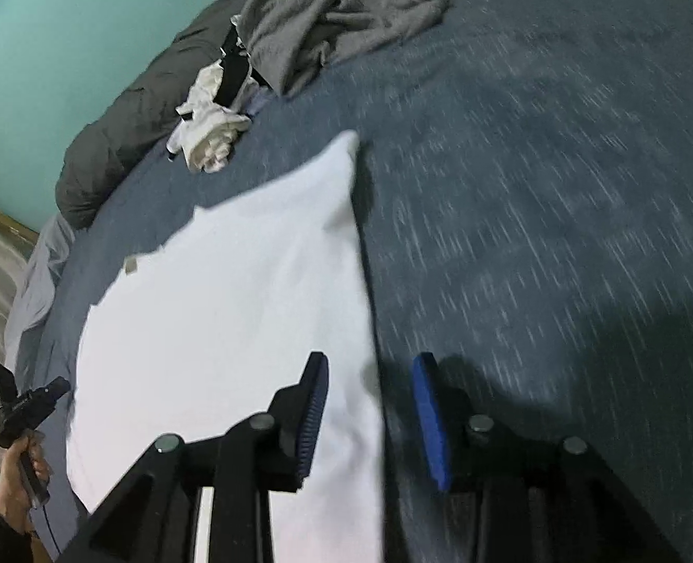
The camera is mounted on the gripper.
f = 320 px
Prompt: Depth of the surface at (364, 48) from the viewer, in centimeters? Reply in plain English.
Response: The camera sees the surface at (364, 48) at a depth of 29.2 centimeters.

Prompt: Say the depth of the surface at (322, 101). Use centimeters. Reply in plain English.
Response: Along the camera's viewing axis, the surface at (322, 101) is 28.9 centimeters out.

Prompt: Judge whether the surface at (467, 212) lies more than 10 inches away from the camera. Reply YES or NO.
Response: NO

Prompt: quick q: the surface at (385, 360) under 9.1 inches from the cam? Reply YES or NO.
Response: YES

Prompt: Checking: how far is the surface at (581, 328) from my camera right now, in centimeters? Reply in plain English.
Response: The surface at (581, 328) lies at roughly 9.7 centimeters from the camera.

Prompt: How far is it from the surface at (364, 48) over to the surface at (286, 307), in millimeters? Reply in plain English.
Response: The straight-line distance between the surface at (364, 48) and the surface at (286, 307) is 307 millimeters.

